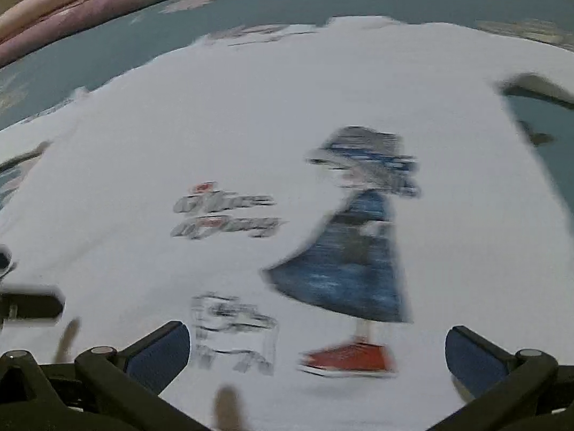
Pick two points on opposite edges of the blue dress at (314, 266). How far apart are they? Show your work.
Real size ≈ 6.5 cm
Edge pixels: (265, 275), (394, 254)
Size in the image = √((394 - 265)² + (275 - 254)²) = 131 px
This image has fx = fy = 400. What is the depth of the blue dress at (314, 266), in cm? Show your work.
Depth = focal length · real size / size in the image = 400 · 6.5 / 131 = 19.8 cm
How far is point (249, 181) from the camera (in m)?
0.247
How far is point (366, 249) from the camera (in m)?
0.197
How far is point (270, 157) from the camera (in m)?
0.261
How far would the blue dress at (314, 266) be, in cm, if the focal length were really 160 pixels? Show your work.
Depth = focal length · real size / size in the image = 160 · 6.5 / 131 = 7.9 cm
